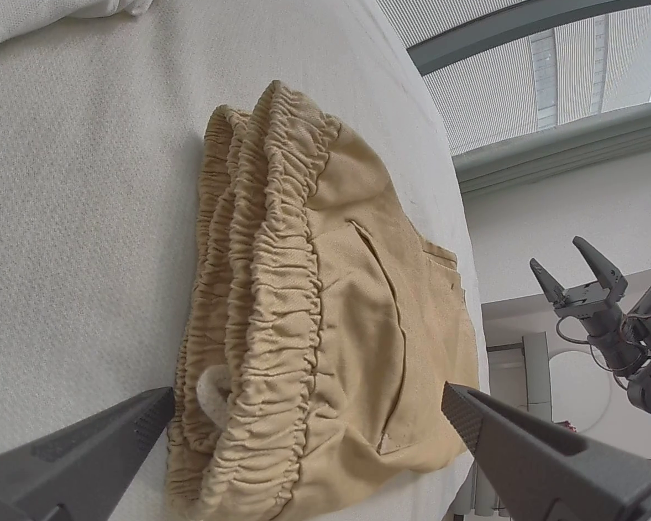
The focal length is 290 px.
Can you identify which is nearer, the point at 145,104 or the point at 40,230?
the point at 40,230

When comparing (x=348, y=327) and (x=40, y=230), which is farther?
(x=348, y=327)

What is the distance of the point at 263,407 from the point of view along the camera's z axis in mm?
68

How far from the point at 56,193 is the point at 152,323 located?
0.167 feet

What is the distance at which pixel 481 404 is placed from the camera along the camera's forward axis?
0.246ft

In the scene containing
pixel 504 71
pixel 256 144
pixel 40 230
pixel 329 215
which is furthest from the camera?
pixel 504 71

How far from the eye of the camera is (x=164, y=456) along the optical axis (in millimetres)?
75

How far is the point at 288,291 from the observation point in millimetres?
81

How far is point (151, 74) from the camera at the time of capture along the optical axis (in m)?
0.093

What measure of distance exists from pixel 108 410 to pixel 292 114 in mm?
109

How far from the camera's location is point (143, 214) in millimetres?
86

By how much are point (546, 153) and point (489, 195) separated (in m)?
0.484

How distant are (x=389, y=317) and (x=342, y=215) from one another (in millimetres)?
53

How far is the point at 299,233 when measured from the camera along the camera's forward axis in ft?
0.306

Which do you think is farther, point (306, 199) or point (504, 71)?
point (504, 71)

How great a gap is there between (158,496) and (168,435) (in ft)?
0.071

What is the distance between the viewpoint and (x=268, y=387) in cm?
7.1

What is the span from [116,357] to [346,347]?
0.077m

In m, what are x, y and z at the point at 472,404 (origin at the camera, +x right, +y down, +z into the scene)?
(0.045, 0.043, 0.077)

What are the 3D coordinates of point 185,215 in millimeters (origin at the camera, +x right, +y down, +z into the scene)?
(-54, -17, 101)

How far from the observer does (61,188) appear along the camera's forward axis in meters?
0.063

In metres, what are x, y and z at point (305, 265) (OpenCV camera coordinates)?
(-0.006, 0.002, 0.092)

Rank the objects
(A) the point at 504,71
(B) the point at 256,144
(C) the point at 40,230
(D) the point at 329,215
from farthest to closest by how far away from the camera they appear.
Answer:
(A) the point at 504,71 → (D) the point at 329,215 → (B) the point at 256,144 → (C) the point at 40,230
